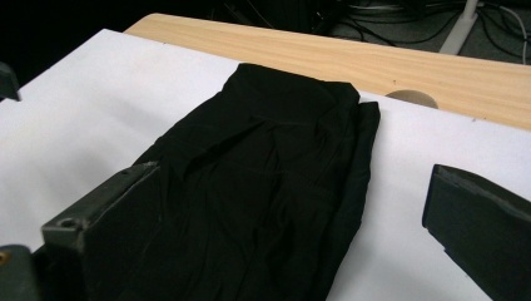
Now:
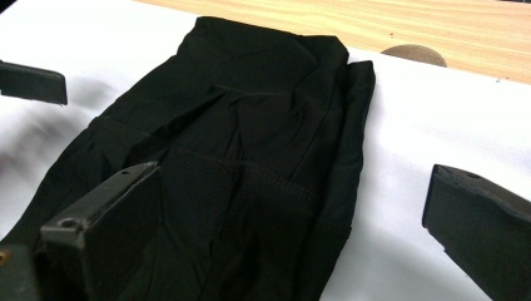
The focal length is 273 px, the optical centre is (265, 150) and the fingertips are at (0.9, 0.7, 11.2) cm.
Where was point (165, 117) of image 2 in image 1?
[217, 138]
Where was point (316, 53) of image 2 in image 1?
[334, 95]
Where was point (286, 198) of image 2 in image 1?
[313, 197]
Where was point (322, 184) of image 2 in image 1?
[339, 189]
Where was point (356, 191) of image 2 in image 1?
[364, 197]
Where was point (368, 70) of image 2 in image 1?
[375, 109]
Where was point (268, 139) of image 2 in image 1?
[299, 156]
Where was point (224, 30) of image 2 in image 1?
[261, 74]
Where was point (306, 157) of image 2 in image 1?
[327, 169]
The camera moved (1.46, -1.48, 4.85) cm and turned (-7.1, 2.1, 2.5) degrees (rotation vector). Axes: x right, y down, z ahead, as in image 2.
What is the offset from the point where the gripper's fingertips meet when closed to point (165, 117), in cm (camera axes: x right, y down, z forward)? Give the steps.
Match in image 1: (217, 138)
Lens distortion: small
Without the rotation = (217, 138) rotated by (7.1, -2.1, -2.5) degrees = (205, 106)
Shift in x = 205 - 165 = 40 px
Pixels from centre = 205 - 265 = -60 px
Depth = (focal length * move right - pixels from centre * move ahead) / shift = (273 * 1.46 - (-60) * 4.85) / 40 = (398.58 - (-291)) / 40 = 689.58 / 40 = 17.2 cm
Right of the camera = (x - centre x) * depth / focal length = (165 - 265) * 17.2 / 273 = -6.3 cm
Down from the camera = (y - centre y) * depth / focal length = (117 - 150) * 17.2 / 273 = -2.1 cm
From the fingertips = (right, down, depth) - fingertips = (-6.3, -2.1, 17.2) - (0.9, 0.7, 11.2) = (-7.2, -2.8, 6.0) cm
Would closing now pinch that exact spot? no
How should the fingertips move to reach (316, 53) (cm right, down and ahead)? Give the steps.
Match in image 1: (334, 95)
Lens distortion: small
Without the rotation = (334, 95) rotated by (7.1, -2.1, -2.5) degrees = (322, 56)
Shift in x = 322 - 316 = 6 px, too small to triangulate
Depth by eye ≈ 16.5 cm
Right of the camera = (x - centre x) * depth / focal length = (316 - 265) * 16.5 / 273 = 3.1 cm
Down from the camera = (y - centre y) * depth / focal length = (53 - 150) * 16.5 / 273 = -5.9 cm
From the fingertips = (right, down, depth) - fingertips = (3.1, -5.9, 16.5) - (0.9, 0.7, 11.2) = (2.2, -6.6, 5.3) cm
Would closing now pinch that exact spot? no
